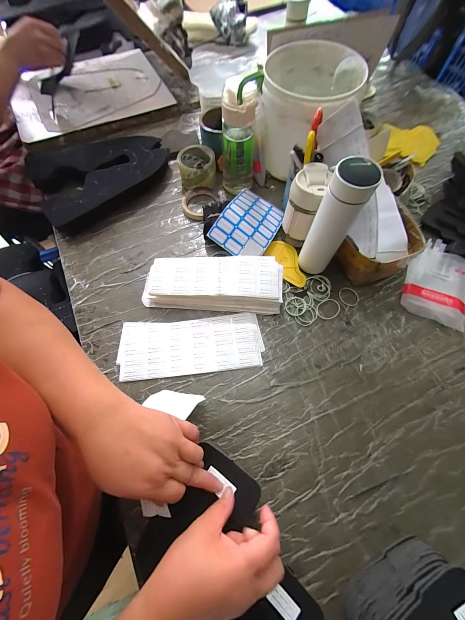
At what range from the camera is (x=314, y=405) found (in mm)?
432

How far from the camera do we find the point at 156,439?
0.848 ft

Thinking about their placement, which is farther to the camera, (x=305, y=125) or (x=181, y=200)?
(x=181, y=200)

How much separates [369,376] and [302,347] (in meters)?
0.131

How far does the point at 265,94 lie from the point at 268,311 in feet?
1.472

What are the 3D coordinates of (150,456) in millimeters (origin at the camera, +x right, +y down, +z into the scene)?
(-83, 149, 248)

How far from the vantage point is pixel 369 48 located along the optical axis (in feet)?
1.952

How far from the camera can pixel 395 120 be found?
0.712 m

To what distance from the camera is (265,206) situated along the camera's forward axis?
57.8 centimetres

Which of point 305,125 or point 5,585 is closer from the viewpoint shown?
point 5,585

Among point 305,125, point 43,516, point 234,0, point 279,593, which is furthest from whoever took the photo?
point 234,0

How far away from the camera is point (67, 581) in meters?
0.311

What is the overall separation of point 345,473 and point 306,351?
20.4cm

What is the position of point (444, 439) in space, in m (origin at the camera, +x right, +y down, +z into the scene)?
(0.354, 0.216, 0.407)

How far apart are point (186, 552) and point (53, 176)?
0.783m

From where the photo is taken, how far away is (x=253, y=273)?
0.481 meters

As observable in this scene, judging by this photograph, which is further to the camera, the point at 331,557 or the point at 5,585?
the point at 331,557

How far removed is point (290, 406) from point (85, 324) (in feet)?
1.394

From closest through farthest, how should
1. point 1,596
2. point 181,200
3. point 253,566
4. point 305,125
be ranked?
point 1,596, point 253,566, point 305,125, point 181,200

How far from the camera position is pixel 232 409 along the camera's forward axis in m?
0.430

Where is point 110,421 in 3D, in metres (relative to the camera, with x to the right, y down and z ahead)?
(-0.124, 0.113, 0.248)

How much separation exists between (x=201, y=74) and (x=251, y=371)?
70.2 cm

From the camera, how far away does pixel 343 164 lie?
0.345m
